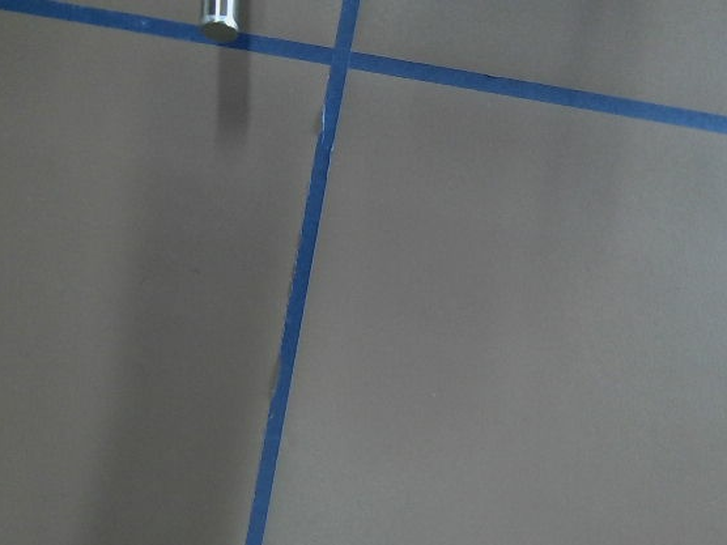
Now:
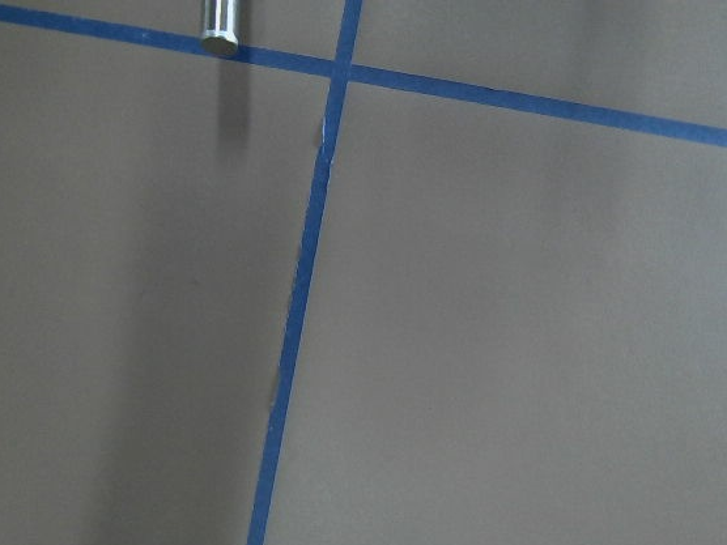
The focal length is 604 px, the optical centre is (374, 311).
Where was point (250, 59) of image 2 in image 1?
[249, 46]
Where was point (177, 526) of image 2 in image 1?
[177, 514]
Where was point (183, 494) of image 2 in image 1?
[184, 483]
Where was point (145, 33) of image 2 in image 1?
[145, 21]
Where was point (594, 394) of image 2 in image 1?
[594, 381]
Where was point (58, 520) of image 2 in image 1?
[58, 509]
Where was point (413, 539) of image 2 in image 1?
[414, 526]
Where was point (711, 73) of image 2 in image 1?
[711, 61]
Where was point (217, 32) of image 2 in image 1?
[217, 17]
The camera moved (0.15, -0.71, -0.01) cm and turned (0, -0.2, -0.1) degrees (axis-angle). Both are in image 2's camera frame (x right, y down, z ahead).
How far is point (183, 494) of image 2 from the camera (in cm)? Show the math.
Same point in image 1: (184, 483)
Lens distortion: small
Without the rotation = (184, 483) rotated by (0, 0.2, 0.1) degrees = (186, 482)
Parallax in y = 482 - 494 = -12 px
Pixels from centre = 482 - 311 = 171 px
Depth = (focal length * move down - pixels from centre * move ahead) / parallax = (604 * (-0.71) - 171 * (-0.01)) / (-12) = (-428.84 - (-1.71)) / (-12) = -427.13 / (-12) = 35.6 cm
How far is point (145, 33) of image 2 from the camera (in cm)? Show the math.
Same point in image 1: (145, 21)
Lens distortion: small
Without the rotation = (145, 21) rotated by (0, 0.2, 0.1) degrees = (148, 21)
Parallax in y = 21 - 33 = -12 px
Pixels from centre = 21 - 311 = -290 px
Depth = (focal length * move down - pixels from centre * move ahead) / parallax = (604 * (-0.71) - (-290) * (-0.01)) / (-12) = (-428.84 - 2.9) / (-12) = -431.74 / (-12) = 36.0 cm
